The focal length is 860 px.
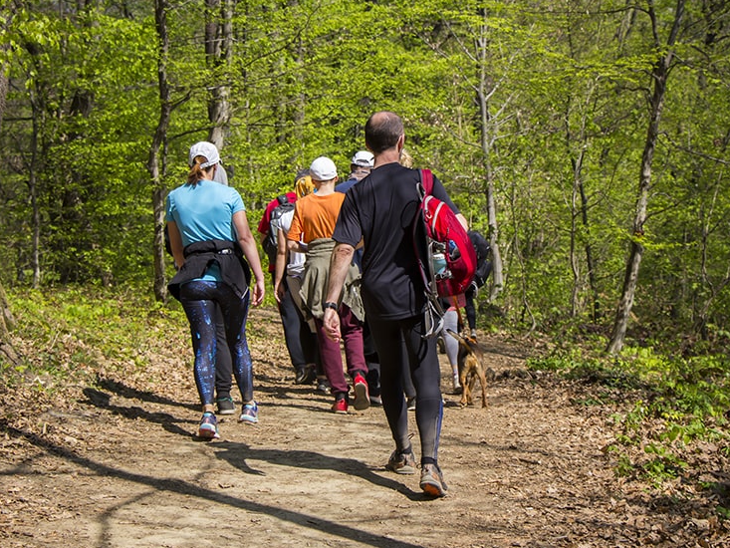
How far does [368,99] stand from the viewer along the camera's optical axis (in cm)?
2122

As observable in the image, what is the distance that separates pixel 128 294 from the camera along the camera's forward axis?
53.5ft

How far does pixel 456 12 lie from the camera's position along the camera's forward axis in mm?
19592

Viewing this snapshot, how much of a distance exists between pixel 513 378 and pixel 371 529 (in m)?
6.27

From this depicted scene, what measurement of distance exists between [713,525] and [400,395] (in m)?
1.92

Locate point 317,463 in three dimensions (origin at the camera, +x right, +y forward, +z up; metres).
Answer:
(-0.34, 6.13, -1.35)

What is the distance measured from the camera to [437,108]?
20.6 meters

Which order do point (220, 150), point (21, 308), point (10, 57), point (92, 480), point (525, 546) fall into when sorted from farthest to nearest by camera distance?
point (220, 150) → point (21, 308) → point (10, 57) → point (92, 480) → point (525, 546)

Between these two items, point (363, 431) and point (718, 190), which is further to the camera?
point (718, 190)

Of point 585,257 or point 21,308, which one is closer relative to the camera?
point 21,308

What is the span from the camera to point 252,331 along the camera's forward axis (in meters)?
14.2

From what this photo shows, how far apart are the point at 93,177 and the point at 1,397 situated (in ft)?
36.5

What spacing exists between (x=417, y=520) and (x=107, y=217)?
49.9 feet

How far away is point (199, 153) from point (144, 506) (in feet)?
9.82

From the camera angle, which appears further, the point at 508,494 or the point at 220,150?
the point at 220,150

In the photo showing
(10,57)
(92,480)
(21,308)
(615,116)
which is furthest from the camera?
(615,116)

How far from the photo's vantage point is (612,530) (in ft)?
15.4

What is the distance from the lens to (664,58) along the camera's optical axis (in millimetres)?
13718

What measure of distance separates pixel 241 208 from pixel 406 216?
2.12 metres

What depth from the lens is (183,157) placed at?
1924cm

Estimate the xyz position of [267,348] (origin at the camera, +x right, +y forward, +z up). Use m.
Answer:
(-1.47, 12.98, -1.12)

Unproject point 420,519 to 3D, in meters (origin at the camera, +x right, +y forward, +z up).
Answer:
(0.31, 4.87, -1.38)

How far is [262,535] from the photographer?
177 inches
